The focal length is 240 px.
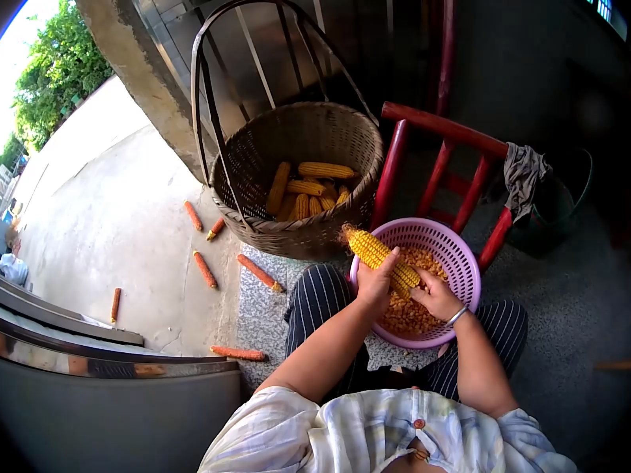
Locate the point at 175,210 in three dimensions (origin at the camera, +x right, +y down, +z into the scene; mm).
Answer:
(-746, -132, 1142)

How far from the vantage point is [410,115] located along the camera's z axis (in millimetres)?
407

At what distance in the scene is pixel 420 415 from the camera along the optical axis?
197mm

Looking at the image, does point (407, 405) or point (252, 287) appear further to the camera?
point (252, 287)

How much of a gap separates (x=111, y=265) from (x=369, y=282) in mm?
1501

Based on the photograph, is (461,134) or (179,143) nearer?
(461,134)

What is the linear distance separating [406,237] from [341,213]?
0.179 meters

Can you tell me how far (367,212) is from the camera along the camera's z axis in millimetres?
577

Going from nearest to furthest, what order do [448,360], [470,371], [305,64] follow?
[470,371] < [448,360] < [305,64]

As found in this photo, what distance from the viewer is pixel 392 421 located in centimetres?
19.9

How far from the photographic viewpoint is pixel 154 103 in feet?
2.229

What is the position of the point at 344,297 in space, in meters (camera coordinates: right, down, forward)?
(0.049, 0.104, 0.403)

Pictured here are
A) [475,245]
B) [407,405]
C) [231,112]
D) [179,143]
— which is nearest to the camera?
[407,405]

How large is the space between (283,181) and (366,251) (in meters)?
0.575

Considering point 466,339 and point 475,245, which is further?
point 475,245

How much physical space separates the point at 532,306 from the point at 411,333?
0.732m

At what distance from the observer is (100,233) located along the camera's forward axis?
1.216 m

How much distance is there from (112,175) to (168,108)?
53.23 inches

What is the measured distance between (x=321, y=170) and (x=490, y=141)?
2.072ft

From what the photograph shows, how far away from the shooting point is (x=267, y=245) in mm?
583

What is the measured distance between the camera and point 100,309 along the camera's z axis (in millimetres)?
956

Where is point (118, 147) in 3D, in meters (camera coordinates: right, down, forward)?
(-1.987, -0.872, 1.721)

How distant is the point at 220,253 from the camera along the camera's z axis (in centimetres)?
98.4
